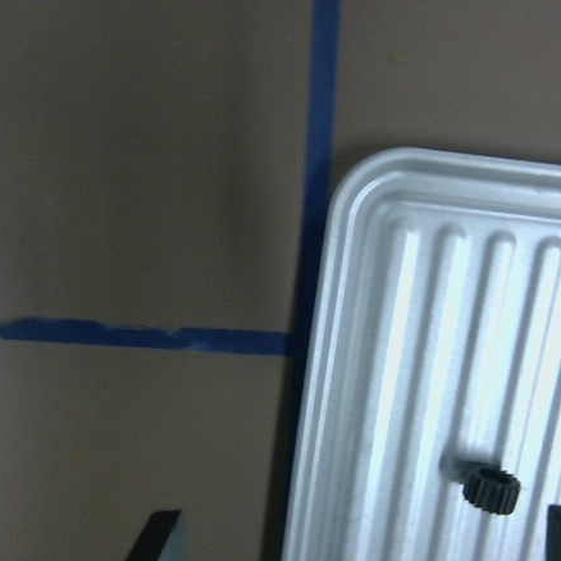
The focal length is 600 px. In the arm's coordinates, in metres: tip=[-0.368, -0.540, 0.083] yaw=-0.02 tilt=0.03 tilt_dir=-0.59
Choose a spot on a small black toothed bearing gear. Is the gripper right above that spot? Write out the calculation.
Small black toothed bearing gear: at (489, 487)
Spot straight below the gripper: (342, 421)
Gap right in the picture ≈ 0.055 m
Gap up in the picture ≈ -0.021 m
Picture right, in the arm's axes = (cos(yaw), sin(yaw)) = (cos(-0.02), sin(-0.02)) = (1.000, -0.020)
Picture up, in the arm's axes = (-sin(yaw), cos(yaw)) = (0.020, 1.000)
Move = gap right × picture right + gap up × picture up = 0.055 × (1.000, -0.020) + (-0.021) × (0.020, 1.000) = (0.055, -0.022) m
Goal = tip + move = (-0.368, -0.540) + (0.055, -0.022) = (-0.313, -0.562) m
Length of the move = √(0.055² + (-0.022)²) = 0.059 m
Lined up (within 0.02 m)? 0.059 ≥ 0.02, so no
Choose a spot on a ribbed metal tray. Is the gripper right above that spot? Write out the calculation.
Ribbed metal tray: at (515, 310)
Spot straight below the gripper: (342, 421)
Gap right in the picture ≈ 0.069 m
Gap up in the picture ≈ 0.045 m
Picture right, in the arm's axes = (cos(yaw), sin(yaw)) = (cos(-0.02), sin(-0.02)) = (1.000, -0.020)
Picture up, in the arm's axes = (-sin(yaw), cos(yaw)) = (0.020, 1.000)
Move = gap right × picture right + gap up × picture up = 0.069 × (1.000, -0.020) + 0.045 × (0.020, 1.000) = (0.070, 0.044) m
Goal = tip + move = (-0.368, -0.540) + (0.070, 0.044) = (-0.298, -0.496) m
Length of the move = √(0.070² + 0.044²) = 0.083 m
Lined up (within 0.02 m)? 0.083 ≥ 0.02, so no
